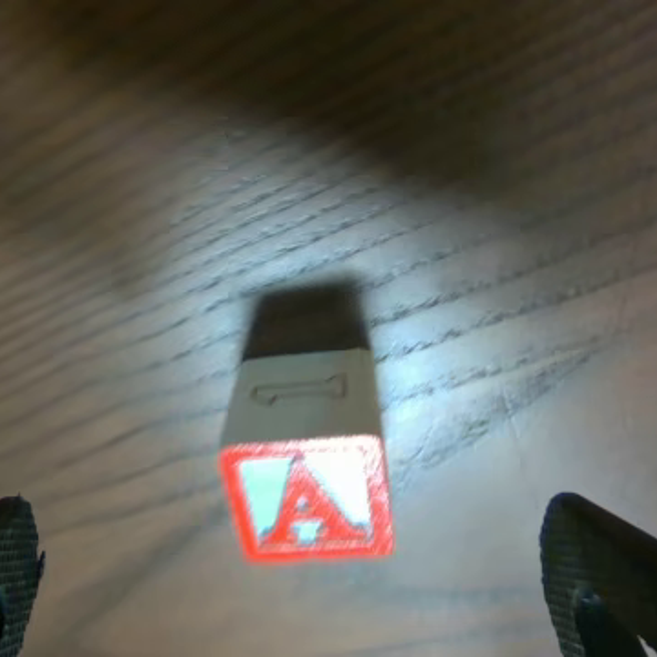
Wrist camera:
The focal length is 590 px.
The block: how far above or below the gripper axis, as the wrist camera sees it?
Up: 0.5 cm

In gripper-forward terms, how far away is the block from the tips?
1.4 cm

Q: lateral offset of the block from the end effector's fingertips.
Right: 0.4 cm

